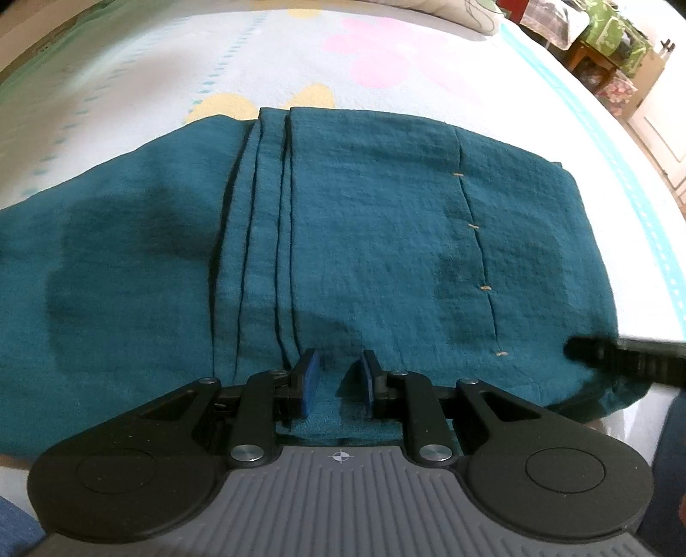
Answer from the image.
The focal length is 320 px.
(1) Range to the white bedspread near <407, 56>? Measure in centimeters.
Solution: The white bedspread near <407, 56> has a depth from the camera of 32.0 cm.
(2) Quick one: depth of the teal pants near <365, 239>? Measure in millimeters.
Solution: The camera sees the teal pants near <365, 239> at a depth of 165 mm.
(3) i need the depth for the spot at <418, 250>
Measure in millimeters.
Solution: The spot at <418, 250> is at a depth of 167 mm.
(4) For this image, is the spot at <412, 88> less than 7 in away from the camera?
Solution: no
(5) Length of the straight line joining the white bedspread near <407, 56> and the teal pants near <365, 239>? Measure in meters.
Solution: The Euclidean distance from the white bedspread near <407, 56> to the teal pants near <365, 239> measures 0.320 m.
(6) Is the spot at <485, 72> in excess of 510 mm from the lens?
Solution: no
